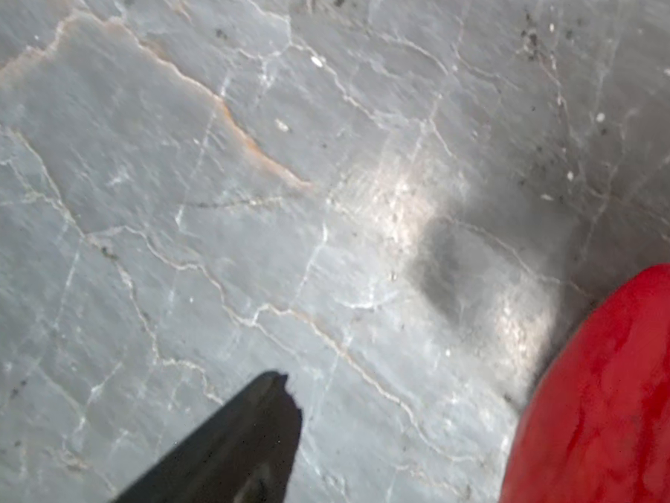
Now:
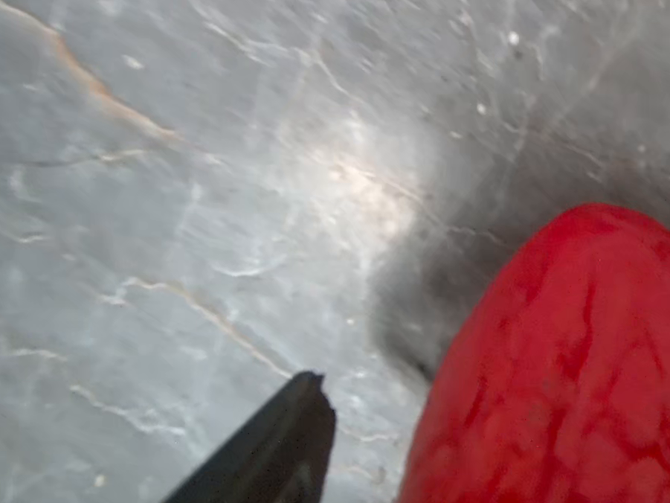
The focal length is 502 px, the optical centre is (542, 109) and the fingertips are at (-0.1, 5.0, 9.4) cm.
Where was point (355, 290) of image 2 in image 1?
[454, 326]
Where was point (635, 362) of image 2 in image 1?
out of view
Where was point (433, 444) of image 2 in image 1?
[535, 466]
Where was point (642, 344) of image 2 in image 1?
out of view
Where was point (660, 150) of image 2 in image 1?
out of view
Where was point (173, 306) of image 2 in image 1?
[299, 331]
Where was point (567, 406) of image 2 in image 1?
[653, 441]
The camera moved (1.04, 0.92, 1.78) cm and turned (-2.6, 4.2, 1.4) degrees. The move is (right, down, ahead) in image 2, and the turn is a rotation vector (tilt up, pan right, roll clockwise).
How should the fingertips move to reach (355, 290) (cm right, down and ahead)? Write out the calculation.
Same point in image 1: (454, 326)
Lens distortion: small
Corrected for the turn = (454, 326) rotated by (2.6, -4.2, -1.4) degrees = (423, 305)
Shift in x = 423 - 355 = 68 px
Pixels from centre = 423 - 542 = -119 px
Depth = (focal length × move right - pixels from centre × move ahead) / shift = (502 × 1.04 - (-119) × 1.78) / 68 = (522.08 - (-211.82)) / 68 = 733.9 / 68 = 10.8 cm
Right of the camera ≈ -4.0 cm
Down from the camera ≈ 3.6 cm
From the fingertips = (right, down, depth) - fingertips = (-4.0, 3.6, 10.8) - (-0.1, 5.0, 9.4) = (-3.9, -1.4, 1.4) cm
Is that point where the fingertips would close? no
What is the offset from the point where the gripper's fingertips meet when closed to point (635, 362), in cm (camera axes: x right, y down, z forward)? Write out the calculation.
Same point in image 1: out of view, so can't triangulate
Depth ≈ 7.6 cm
Right of the camera ≈ 1.4 cm
Down from the camera ≈ 3.6 cm
From the fingertips = (right, down, depth) - fingertips = (1.4, 3.6, 7.6) - (-0.1, 5.0, 9.4) = (1.5, -1.4, -1.8) cm
Is that point where the fingertips would close? no
